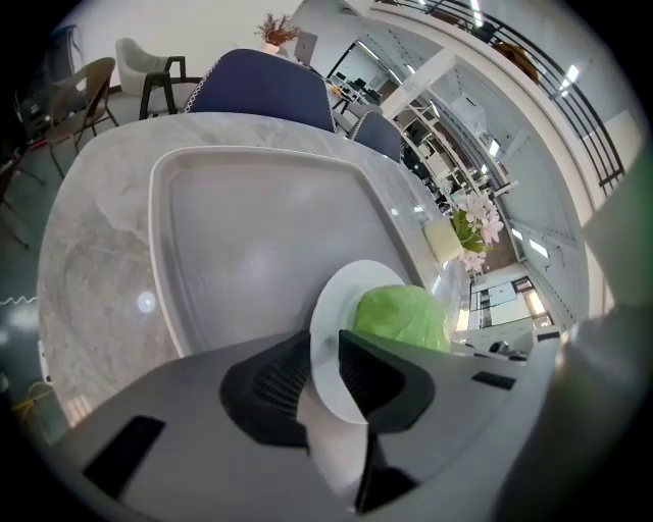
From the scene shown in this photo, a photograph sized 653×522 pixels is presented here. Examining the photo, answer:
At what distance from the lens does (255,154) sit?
134 millimetres

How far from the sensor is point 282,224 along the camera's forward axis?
0.137 metres

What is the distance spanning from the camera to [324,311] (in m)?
0.120

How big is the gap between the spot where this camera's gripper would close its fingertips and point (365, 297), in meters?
0.033

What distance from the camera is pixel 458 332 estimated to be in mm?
325

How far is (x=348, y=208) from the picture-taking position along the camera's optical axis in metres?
0.199

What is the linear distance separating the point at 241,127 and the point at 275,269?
0.723 feet

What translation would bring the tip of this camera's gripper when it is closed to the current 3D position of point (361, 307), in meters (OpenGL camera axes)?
(0.020, 0.014, -0.007)

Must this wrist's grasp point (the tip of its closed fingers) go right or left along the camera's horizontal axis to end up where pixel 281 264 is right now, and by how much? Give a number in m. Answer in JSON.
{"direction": "left", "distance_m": 0.045}

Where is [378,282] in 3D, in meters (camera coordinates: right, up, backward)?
(0.048, -0.023, -0.137)

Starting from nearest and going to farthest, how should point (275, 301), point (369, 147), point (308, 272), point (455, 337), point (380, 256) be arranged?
point (275, 301) < point (308, 272) < point (380, 256) < point (455, 337) < point (369, 147)

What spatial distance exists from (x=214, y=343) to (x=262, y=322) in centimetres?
3.5

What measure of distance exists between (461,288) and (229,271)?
0.693 m

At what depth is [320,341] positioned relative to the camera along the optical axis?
0.107m

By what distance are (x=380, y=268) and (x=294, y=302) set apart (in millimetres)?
84

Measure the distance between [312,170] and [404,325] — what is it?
20.0 centimetres

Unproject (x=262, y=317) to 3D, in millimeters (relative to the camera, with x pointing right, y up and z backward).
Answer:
(-45, -43, -102)

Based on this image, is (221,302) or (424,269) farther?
(424,269)

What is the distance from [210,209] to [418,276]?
267 mm

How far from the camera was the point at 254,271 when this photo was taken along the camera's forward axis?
0.110m

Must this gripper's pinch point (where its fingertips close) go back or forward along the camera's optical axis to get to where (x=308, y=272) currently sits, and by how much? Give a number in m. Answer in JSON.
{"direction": "forward", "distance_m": 0.025}

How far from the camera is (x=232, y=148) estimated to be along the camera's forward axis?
115 millimetres

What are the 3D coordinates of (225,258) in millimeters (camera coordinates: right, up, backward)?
(-73, 0, -101)

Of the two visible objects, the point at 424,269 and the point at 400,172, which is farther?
the point at 400,172

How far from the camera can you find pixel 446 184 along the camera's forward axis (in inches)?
73.09

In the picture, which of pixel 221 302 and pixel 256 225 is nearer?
pixel 221 302

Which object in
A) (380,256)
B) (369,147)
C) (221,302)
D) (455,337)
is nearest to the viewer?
(221,302)
